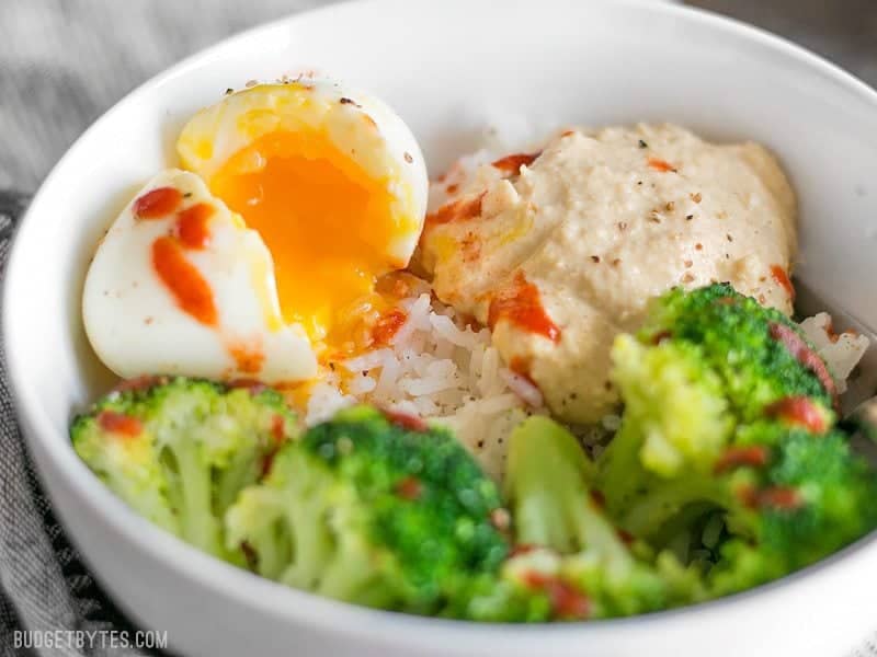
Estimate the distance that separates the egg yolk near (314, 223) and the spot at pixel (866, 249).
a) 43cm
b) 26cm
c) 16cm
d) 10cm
d
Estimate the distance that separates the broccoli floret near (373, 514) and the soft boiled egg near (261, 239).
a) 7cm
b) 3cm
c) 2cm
a
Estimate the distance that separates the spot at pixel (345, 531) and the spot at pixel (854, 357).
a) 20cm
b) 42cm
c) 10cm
c
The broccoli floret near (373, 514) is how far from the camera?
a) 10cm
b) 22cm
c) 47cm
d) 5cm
b
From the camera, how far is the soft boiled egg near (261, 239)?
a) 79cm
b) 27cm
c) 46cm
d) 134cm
b
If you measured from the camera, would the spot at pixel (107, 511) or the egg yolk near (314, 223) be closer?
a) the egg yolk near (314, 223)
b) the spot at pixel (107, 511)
b
